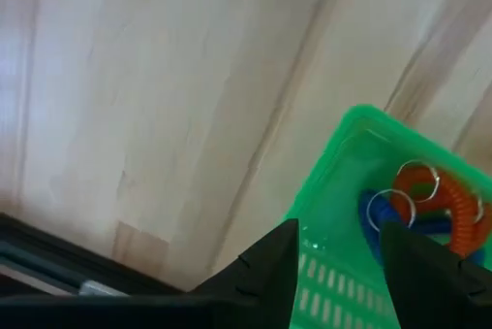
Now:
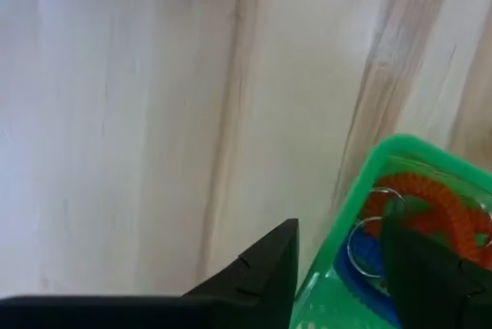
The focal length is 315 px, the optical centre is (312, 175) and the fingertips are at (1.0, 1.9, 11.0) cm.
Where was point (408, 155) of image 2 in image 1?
[415, 150]
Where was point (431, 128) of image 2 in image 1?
[444, 129]
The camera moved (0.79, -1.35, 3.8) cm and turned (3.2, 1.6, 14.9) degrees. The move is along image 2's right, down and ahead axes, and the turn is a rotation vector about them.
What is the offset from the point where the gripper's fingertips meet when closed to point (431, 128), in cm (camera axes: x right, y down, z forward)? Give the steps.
Same point in image 1: (444, 129)
Lens distortion: small
Corrected for the turn = (444, 129) rotated by (-3.2, -1.6, -14.9) degrees = (419, 117)
Parallax in x = 419 - 431 = -12 px
Pixels from centre = 419 - 312 = 107 px
Depth = (focal length * move right - pixels from centre * move ahead) / parallax = (315 * 0.79 - 107 * 3.8) / (-12) = (248.85 - 406.6) / (-12) = -157.75 / (-12) = 13.1 cm
Right of the camera = (x - centre x) * depth / focal length = (431 - 312) * 13.1 / 315 = 4.9 cm
Down from the camera = (y - centre y) * depth / focal length = (128 - 175) * 13.1 / 315 = -2.0 cm
From the fingertips = (right, down, depth) - fingertips = (4.9, -2.0, 13.1) - (1.0, 1.9, 11.0) = (3.9, -3.9, 2.1) cm
If I closed now, would that point be between the fingertips? no
